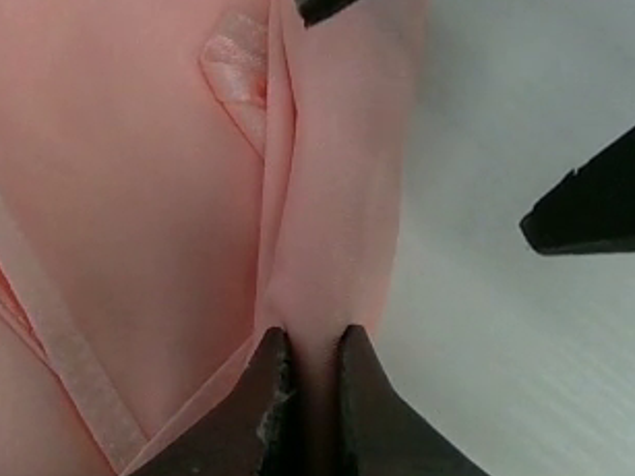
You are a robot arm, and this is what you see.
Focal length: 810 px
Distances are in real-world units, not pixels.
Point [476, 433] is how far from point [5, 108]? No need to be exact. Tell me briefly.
I'd say 12 centimeters.
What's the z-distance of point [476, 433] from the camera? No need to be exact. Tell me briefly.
Roughly 17 centimeters.
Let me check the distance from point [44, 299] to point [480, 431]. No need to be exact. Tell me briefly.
My estimate is 9 centimeters.
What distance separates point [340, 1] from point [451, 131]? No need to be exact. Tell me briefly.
The distance is about 7 centimeters.
